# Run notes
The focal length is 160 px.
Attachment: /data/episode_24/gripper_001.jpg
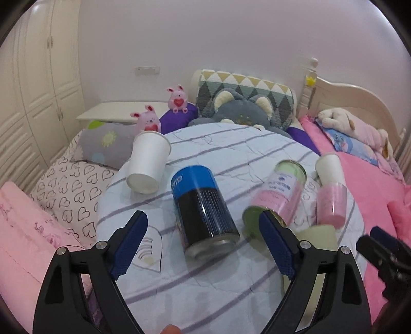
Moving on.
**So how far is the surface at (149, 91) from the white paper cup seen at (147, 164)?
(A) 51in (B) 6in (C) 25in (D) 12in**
A

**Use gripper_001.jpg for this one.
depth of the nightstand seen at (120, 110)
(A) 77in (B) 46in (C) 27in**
B

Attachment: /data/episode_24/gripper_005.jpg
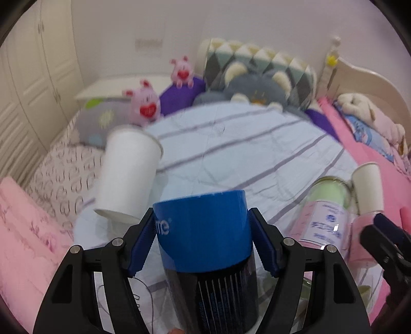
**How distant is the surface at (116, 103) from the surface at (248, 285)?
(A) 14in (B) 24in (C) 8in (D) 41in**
D

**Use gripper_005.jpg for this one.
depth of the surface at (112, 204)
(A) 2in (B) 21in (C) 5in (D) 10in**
C

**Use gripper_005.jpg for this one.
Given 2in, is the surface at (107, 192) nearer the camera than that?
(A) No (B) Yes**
A

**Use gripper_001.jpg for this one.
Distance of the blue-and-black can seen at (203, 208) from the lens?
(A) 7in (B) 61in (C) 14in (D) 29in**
A

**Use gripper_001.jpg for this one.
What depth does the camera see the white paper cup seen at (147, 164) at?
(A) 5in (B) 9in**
B

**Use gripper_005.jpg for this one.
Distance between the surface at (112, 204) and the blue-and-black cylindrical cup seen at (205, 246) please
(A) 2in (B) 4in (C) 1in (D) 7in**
B

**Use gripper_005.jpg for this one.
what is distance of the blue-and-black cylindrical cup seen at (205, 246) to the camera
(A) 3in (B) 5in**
A

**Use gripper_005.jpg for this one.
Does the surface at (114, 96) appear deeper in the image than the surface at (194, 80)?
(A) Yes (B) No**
A

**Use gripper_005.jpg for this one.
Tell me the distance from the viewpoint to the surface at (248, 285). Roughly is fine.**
3in

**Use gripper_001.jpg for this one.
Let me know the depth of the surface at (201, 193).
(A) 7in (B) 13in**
A

